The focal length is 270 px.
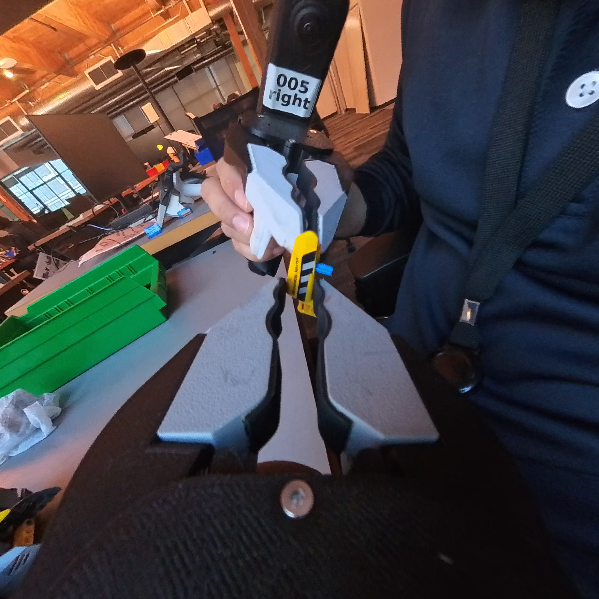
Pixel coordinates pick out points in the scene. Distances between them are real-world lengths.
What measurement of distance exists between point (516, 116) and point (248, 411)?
0.19 meters

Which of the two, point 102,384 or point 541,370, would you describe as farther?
point 102,384

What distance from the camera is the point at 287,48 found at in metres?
0.18

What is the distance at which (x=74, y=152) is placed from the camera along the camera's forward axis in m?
1.09

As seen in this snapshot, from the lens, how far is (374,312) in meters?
0.47

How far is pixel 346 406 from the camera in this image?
0.228 ft

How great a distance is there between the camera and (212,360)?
0.274 ft

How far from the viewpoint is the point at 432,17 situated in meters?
0.18

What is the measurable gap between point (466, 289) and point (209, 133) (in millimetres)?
1882

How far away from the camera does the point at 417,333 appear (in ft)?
0.78

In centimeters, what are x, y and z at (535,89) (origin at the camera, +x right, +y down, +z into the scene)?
(11.2, -10.0, 13.4)

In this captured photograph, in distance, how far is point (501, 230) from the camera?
6.21 inches

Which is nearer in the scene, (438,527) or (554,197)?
(438,527)

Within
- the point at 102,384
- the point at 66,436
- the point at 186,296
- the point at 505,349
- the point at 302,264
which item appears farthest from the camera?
the point at 186,296

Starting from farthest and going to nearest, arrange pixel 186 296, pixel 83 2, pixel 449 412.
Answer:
pixel 83 2 → pixel 186 296 → pixel 449 412

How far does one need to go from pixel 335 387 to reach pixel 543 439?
0.455ft

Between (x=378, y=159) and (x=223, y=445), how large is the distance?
37.1cm

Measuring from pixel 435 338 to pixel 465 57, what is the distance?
0.18 m

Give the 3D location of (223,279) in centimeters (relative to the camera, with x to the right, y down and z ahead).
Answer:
(-14.6, -3.7, 52.8)

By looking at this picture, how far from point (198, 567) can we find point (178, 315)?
488 mm

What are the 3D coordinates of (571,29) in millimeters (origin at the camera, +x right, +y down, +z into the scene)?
(115, -113, 119)

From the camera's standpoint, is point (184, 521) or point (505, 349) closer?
point (184, 521)

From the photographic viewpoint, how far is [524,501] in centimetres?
5.2
